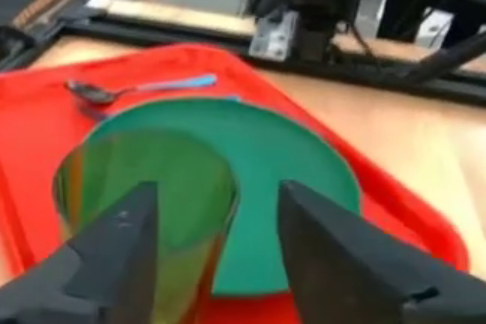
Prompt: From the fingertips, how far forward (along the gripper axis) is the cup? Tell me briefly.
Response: The axial distance from the jaws to the cup is 6.0 inches.

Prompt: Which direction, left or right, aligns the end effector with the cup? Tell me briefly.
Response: In the photo, the cup is found to the left of the gripper.

